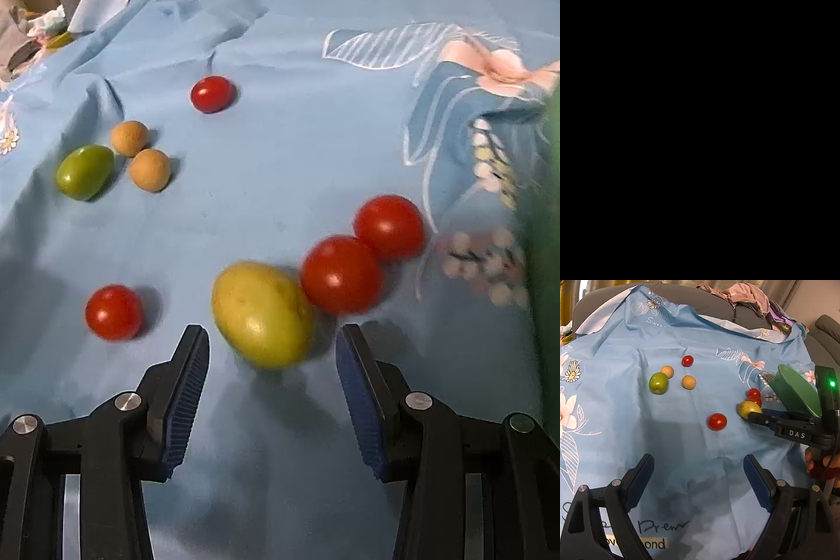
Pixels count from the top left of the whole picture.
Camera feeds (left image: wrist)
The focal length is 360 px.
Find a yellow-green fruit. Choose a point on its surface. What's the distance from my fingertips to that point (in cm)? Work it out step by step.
Where the fingertips would meet: at (276, 340), depth ~ 12.9 cm
Yellow-green fruit: at (262, 323), depth ~ 11.7 cm
Forward = object depth - fingertip depth = 11.7 - 12.9 = -1.2 cm
Right of the fingertips ~ -0.5 cm
Down from the fingertips ~ -0.9 cm
Straight-line distance = sqrt(forward**2 + right**2 + down**2) = sqrt((-1.2)**2 + (-0.5)**2 + (-0.9)**2) = 1.6 cm
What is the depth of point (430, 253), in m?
0.140
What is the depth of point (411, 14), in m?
0.270
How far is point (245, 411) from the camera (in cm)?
12.7
